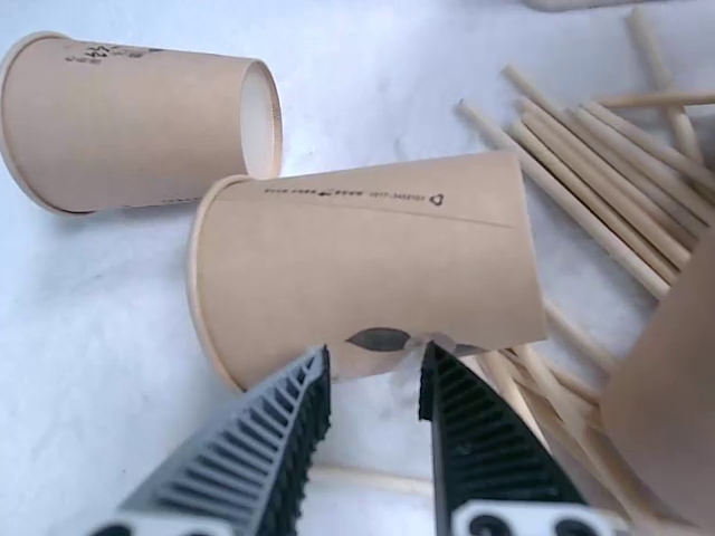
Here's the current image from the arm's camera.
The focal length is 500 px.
Query: Need depth of the point at (323, 112) from the camera.
Result: 219 millimetres
Query: Need depth of the point at (168, 83) from the camera.
Result: 172 millimetres
Query: Need depth of the point at (542, 115) from the camera.
Result: 193 millimetres
Query: Need depth of the point at (187, 95) from the camera.
Result: 171 millimetres
Query: Need depth of the point at (51, 326) from the camera.
Result: 212 millimetres
Query: Need depth of the point at (387, 197) from the camera.
Result: 126 millimetres
Query: I'd like the distance from the camera to the point at (447, 352).
Result: 127 millimetres
